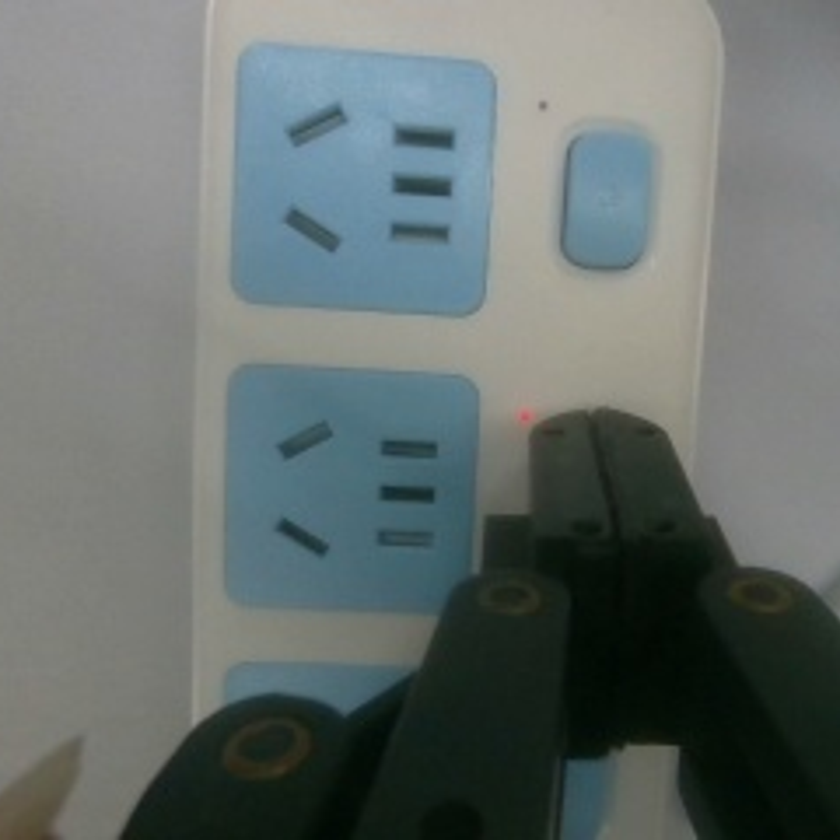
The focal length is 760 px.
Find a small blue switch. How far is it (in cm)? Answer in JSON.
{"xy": [610, 194], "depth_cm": 10.4}
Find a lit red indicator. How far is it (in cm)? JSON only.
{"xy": [526, 418], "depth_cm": 10.7}
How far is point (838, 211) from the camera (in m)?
0.14
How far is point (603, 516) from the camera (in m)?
0.08
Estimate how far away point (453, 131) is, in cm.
10.3
